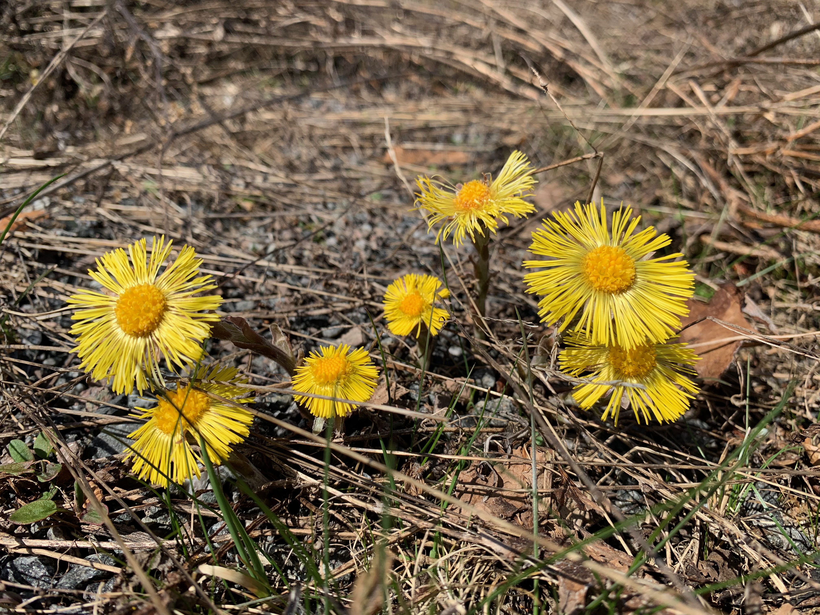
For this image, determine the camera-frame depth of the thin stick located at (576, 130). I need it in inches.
6.2 in

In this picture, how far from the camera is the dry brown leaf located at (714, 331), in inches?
6.5 in

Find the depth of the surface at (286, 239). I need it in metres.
0.206 m

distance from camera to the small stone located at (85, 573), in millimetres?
126 mm

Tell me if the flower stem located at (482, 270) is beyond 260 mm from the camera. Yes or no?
no

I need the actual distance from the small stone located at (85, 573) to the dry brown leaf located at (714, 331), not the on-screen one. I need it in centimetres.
15.2 cm

